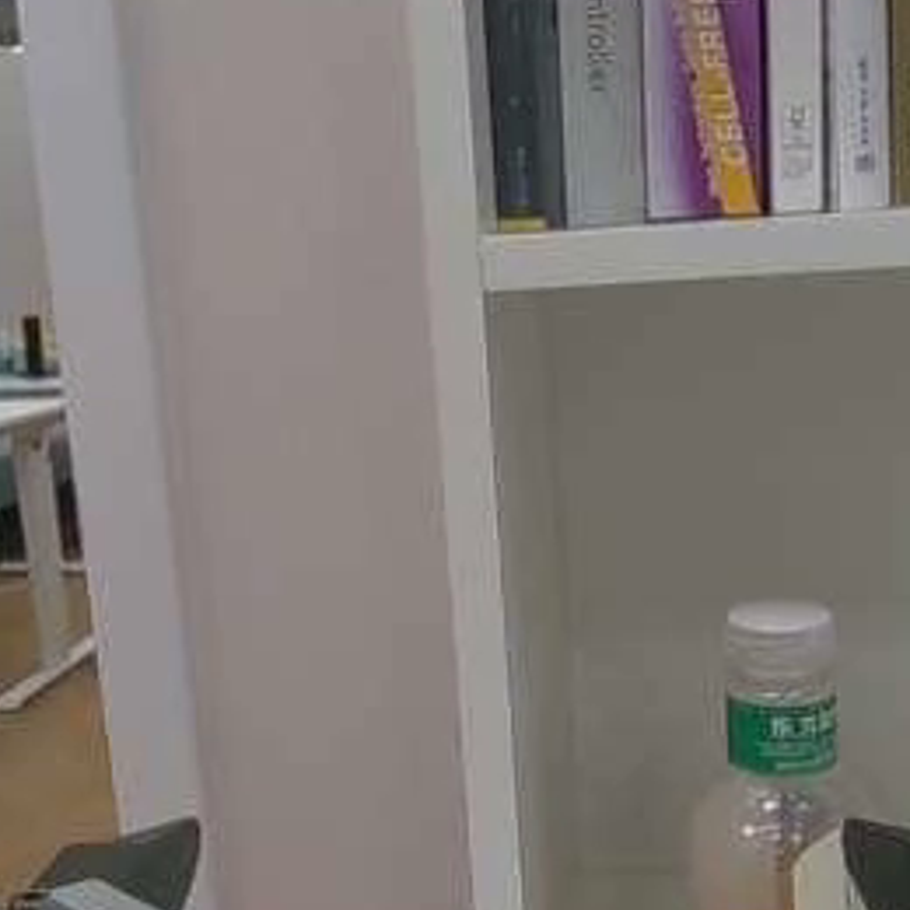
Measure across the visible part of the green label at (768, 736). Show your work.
True size ≈ 3.8 cm
Endpoints: (730, 738), (835, 734)
Size in pixels = √((835 − 730)² + (738 − 734)²) = 105 px
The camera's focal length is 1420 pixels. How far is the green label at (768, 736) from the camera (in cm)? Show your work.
Distance = focal length × true size ÷ size in pixels = 1420 × 3.8 ÷ 105 = 51.4 cm
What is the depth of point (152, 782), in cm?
78.6
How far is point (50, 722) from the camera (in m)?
3.242
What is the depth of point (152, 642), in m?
0.770
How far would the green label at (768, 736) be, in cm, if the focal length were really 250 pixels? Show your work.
Distance = focal length × true size ÷ size in pixels = 250 × 3.8 ÷ 105 = 9.0 cm
